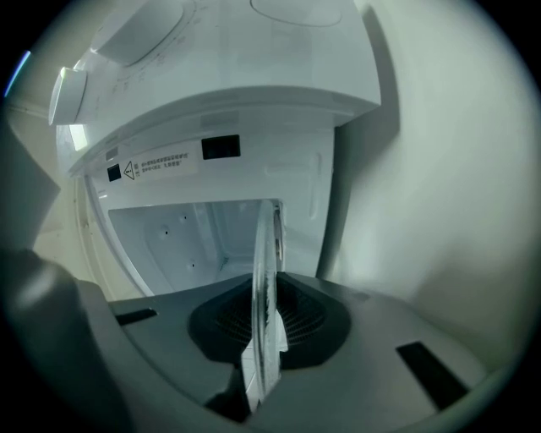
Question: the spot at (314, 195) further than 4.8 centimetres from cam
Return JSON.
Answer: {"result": true}

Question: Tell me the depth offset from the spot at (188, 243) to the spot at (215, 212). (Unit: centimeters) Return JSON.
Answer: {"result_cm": 9.5}

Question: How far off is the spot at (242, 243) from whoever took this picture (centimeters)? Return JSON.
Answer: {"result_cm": 39.9}

